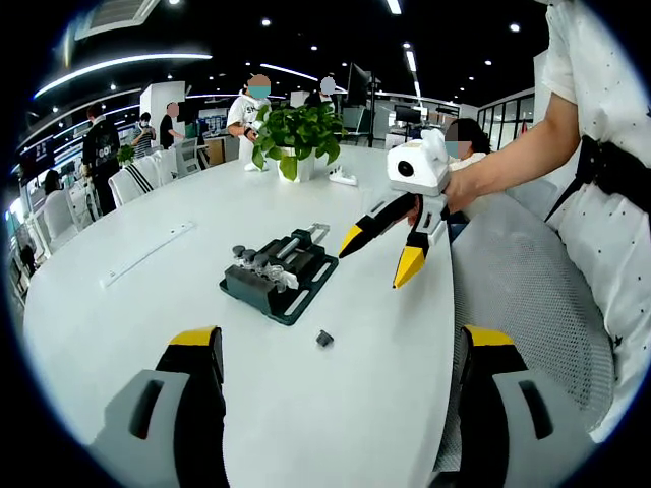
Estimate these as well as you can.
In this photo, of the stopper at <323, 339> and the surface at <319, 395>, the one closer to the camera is the surface at <319, 395>.
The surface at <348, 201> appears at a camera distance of sixty-two centimetres.
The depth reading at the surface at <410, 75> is three hundred eighty-one centimetres.
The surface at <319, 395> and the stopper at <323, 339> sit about seven centimetres from each other.
